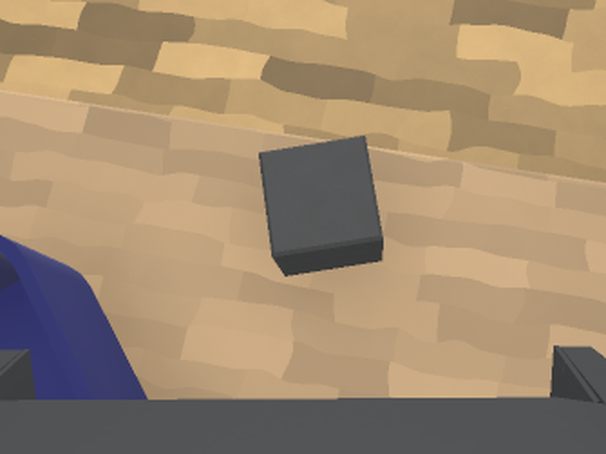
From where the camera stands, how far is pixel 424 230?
0.31m

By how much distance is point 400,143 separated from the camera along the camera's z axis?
3.230ft

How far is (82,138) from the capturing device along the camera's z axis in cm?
34.0

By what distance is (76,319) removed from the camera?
0.908 feet

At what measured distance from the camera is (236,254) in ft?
1.04

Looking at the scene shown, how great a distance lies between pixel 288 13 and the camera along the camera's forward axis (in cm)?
105.7

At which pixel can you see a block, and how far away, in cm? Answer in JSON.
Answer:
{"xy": [321, 207], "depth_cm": 27.1}
